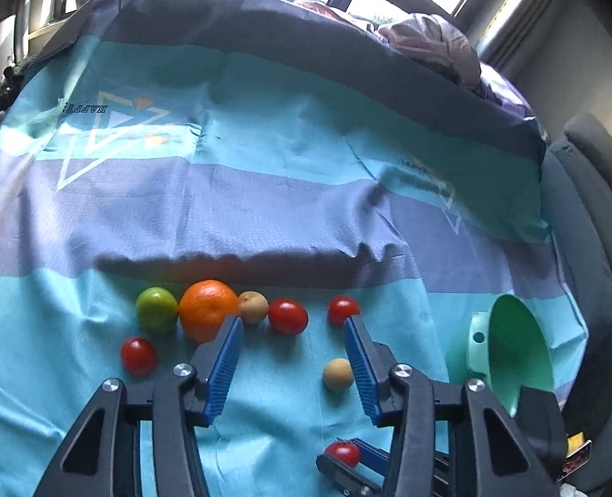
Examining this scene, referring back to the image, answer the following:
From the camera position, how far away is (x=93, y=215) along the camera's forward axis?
18.2 centimetres

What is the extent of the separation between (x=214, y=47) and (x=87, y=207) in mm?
321

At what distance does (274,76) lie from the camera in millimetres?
357

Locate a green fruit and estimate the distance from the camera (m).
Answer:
[156,310], 0.142 m

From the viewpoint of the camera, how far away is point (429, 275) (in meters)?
0.305

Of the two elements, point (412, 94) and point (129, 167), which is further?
point (412, 94)

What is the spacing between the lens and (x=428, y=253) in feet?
1.082

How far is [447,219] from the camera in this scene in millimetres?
407

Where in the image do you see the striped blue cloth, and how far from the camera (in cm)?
(255, 202), 26.2 cm

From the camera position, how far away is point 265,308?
18.8 cm

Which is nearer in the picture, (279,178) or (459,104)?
(279,178)

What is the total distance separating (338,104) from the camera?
415 mm

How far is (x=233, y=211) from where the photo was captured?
23.6cm

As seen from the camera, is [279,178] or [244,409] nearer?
[244,409]

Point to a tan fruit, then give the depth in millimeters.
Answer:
(252, 306), 184 millimeters

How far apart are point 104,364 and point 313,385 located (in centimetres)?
16.1

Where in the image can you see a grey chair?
(588, 202)

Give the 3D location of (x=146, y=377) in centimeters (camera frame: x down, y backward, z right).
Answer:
(9.2, -13.8, -11.3)

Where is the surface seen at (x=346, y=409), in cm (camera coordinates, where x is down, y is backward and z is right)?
(13.4, -18.1, 3.5)

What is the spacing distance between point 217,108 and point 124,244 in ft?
0.854

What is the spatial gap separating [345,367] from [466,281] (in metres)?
0.269
